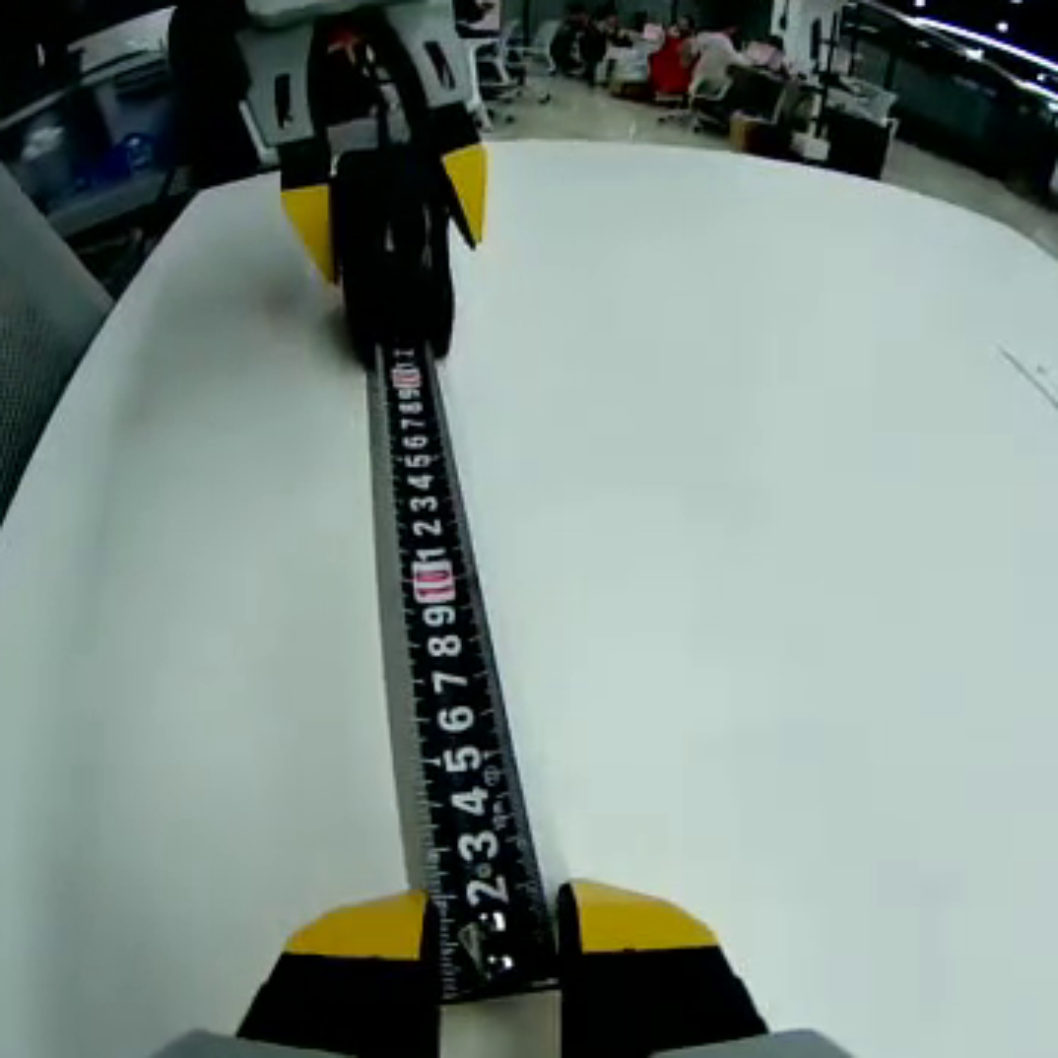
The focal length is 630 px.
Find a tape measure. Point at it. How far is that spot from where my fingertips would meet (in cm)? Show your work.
Where the fingertips would meet: pixel (522, 883), depth ~ 12.5 cm
Tape measure: pixel (465, 799), depth ~ 12.9 cm
Forward = object depth - fingertip depth = 12.9 - 12.5 = 0.4 cm
Right of the fingertips ~ -1.2 cm
Down from the fingertips ~ -1.9 cm
Straight-line distance = sqrt(forward**2 + right**2 + down**2) = sqrt(0.4**2 + (-1.2)**2 + (-1.9)**2) = 2.3 cm
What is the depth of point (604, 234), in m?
0.352
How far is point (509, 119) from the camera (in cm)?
357.7
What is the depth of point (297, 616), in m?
0.175
